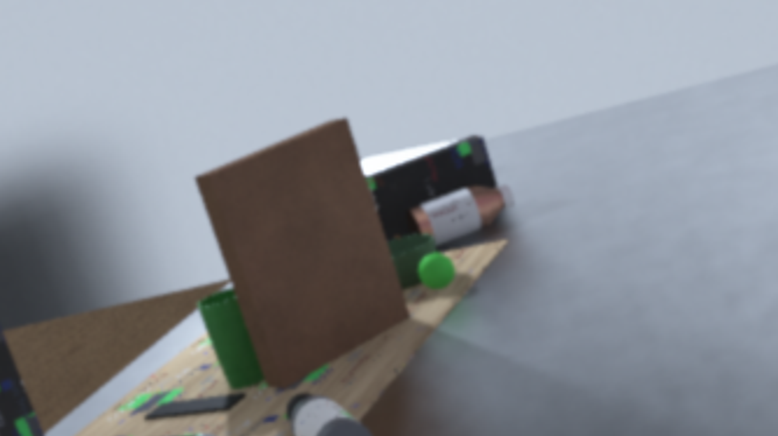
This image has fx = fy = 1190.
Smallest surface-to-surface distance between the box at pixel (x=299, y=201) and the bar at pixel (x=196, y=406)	2.2 centimeters
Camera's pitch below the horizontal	11 degrees
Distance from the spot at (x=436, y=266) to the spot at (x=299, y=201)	20.4 centimeters
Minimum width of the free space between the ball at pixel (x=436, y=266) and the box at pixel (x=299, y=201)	5.8 centimeters
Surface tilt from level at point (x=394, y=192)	90 degrees
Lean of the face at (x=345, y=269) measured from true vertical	0 degrees
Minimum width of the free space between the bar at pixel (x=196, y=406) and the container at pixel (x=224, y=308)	2.1 centimeters
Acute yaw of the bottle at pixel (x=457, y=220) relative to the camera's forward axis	77 degrees
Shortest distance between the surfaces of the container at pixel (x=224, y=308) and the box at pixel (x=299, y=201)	1.9 centimeters
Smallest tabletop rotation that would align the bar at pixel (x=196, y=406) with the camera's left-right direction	25 degrees
